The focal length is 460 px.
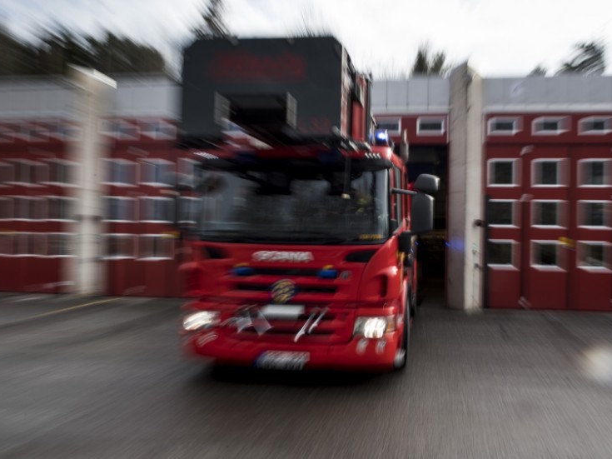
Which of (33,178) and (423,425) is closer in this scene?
(423,425)

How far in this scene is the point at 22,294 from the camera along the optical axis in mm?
11124

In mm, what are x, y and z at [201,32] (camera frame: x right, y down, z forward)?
(-1069, -2038, 4827)

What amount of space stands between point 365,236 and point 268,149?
1.31m

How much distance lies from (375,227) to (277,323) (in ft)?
4.20

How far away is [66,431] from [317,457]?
6.61 ft

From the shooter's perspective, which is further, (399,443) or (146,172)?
(146,172)

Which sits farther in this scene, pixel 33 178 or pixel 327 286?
pixel 33 178

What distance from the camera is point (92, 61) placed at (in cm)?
2011

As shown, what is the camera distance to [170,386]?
4.65 meters

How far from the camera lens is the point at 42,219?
10.9m

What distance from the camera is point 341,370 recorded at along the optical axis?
448 centimetres

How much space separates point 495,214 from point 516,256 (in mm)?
931

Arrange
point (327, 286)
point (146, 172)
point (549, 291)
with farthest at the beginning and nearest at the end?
1. point (146, 172)
2. point (549, 291)
3. point (327, 286)

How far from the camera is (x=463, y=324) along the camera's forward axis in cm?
752

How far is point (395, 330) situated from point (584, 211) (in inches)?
249

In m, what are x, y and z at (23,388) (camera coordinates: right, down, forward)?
(-2.79, 1.58, 4.77)

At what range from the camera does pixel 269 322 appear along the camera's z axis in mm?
4261

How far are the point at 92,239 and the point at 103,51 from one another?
13254mm

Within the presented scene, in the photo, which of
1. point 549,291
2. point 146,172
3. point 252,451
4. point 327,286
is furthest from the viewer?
point 146,172

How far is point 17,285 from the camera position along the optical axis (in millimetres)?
11233

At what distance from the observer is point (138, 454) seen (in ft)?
10.6

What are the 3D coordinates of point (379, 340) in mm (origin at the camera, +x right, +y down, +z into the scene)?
(670, 1008, 4103)
